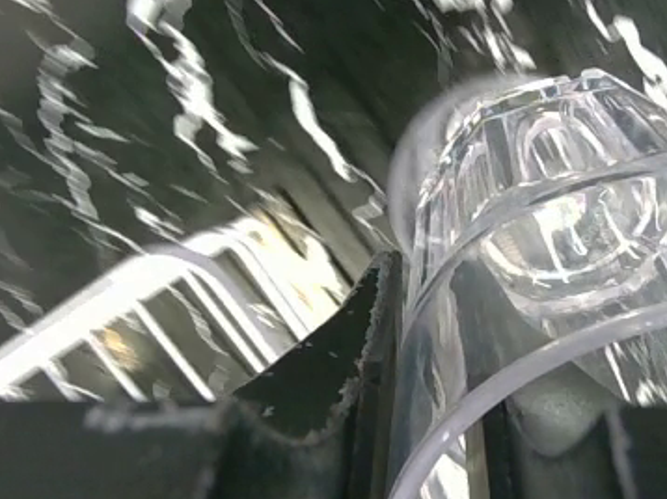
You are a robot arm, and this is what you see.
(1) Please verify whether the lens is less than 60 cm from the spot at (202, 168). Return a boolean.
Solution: true
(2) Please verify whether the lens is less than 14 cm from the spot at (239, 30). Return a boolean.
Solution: false
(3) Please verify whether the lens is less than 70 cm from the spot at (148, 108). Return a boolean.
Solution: true
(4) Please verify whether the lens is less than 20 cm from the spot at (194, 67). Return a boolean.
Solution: false
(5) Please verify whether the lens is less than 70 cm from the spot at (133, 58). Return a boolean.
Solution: true
